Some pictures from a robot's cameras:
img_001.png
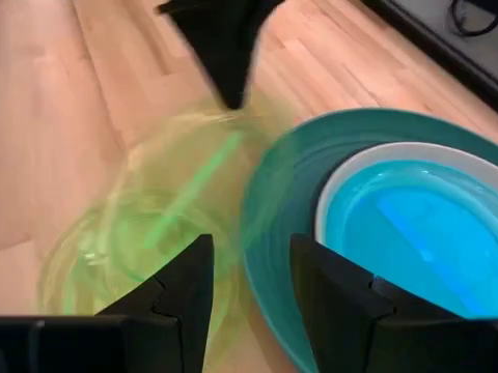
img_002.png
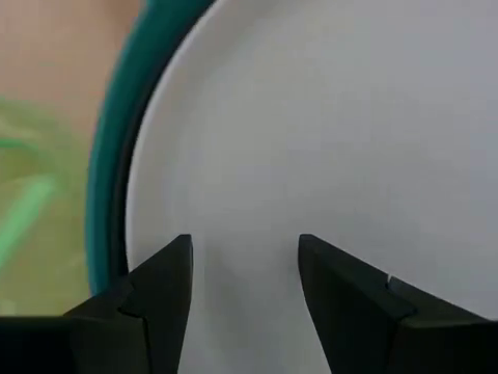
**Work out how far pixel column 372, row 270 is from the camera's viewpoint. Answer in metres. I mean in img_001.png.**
0.264 meters

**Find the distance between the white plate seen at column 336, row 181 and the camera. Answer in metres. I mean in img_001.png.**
0.275 meters

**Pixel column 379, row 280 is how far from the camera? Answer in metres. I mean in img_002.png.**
0.078 meters

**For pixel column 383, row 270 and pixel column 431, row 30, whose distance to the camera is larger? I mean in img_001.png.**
pixel column 431, row 30

